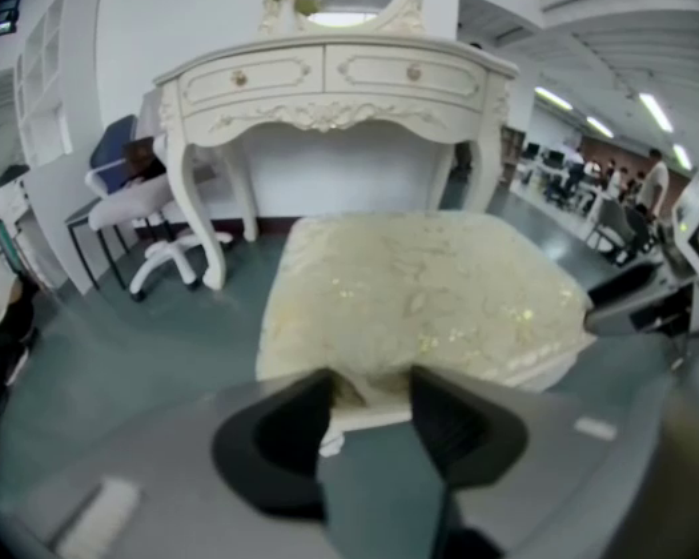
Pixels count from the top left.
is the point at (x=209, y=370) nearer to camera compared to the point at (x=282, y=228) Yep.
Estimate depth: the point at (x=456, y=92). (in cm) 31.3
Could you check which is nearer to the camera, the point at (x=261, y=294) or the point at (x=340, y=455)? point at (x=340, y=455)
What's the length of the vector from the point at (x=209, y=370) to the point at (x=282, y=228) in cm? 77.6
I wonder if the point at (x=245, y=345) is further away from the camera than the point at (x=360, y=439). Yep.
